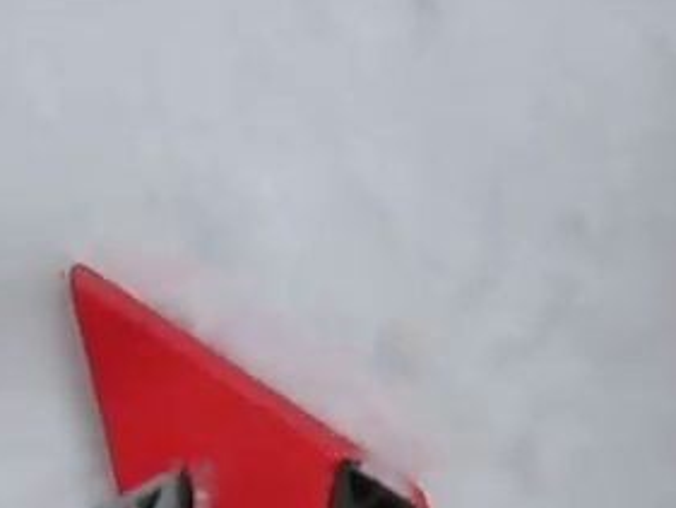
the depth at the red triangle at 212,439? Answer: 161 millimeters
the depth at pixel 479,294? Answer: 168 millimeters
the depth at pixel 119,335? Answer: 159 millimeters
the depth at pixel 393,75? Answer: 156 millimeters
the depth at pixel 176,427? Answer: 160 millimeters
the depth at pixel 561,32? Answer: 155 millimeters
